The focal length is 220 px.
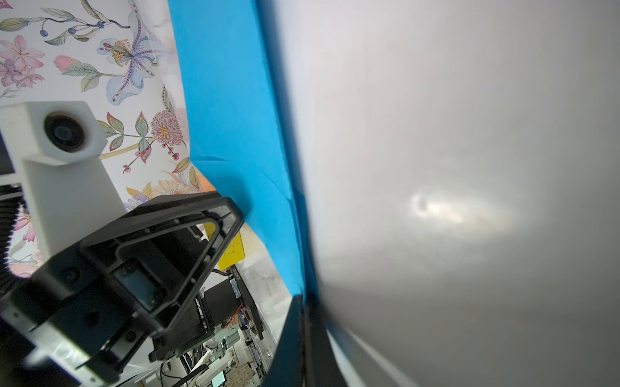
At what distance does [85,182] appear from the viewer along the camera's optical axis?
0.127m

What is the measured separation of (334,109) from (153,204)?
0.140 meters

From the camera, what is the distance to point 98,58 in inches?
20.49

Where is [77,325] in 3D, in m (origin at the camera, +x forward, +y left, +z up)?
(0.103, 0.107, -0.064)

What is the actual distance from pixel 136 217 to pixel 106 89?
0.621 m

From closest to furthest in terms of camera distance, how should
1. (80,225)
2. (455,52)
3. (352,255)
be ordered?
(455,52) < (352,255) < (80,225)

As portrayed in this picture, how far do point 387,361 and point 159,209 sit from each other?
135 mm

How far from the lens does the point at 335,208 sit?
57 millimetres

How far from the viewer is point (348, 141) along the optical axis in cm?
4.4

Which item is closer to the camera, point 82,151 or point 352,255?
point 352,255

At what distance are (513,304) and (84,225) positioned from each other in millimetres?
172

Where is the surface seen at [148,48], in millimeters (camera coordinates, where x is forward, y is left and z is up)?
(566, 405, 330)

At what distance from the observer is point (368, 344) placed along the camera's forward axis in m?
0.066

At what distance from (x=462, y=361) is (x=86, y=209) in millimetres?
174

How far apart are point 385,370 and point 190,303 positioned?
109 mm

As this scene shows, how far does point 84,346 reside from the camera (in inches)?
4.07

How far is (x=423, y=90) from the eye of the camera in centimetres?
2.9

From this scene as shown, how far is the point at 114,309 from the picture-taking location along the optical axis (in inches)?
4.55

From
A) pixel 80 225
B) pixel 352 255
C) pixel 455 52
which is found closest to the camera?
pixel 455 52

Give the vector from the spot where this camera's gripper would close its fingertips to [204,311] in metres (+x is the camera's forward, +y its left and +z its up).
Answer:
(0.283, 0.169, -0.160)

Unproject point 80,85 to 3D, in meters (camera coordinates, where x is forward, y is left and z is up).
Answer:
(0.511, 0.528, 0.218)

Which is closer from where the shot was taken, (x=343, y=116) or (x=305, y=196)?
(x=343, y=116)

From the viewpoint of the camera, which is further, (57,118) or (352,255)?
(57,118)

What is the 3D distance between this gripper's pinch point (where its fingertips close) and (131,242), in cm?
9.2

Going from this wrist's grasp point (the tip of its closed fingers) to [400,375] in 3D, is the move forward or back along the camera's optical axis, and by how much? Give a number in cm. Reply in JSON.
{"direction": "back", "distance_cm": 3.8}

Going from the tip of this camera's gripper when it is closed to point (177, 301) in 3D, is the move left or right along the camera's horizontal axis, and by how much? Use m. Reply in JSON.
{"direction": "left", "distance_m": 0.070}

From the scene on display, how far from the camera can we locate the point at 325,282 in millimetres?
78
